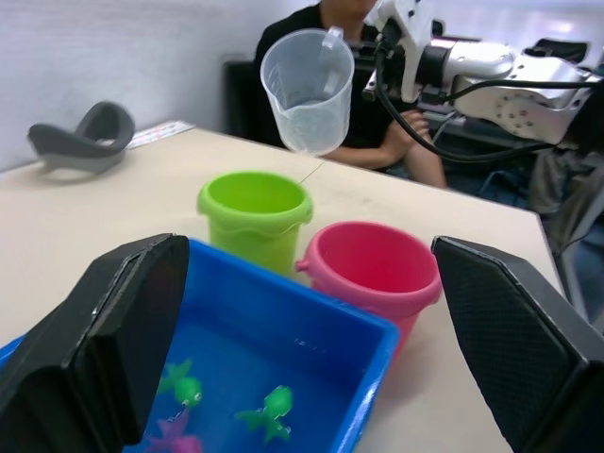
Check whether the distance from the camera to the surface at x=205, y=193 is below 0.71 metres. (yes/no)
yes
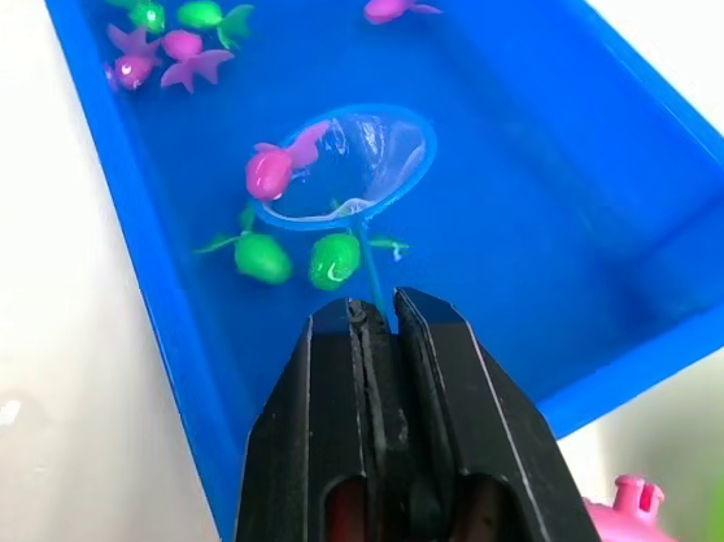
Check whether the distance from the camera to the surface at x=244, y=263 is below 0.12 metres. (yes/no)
no
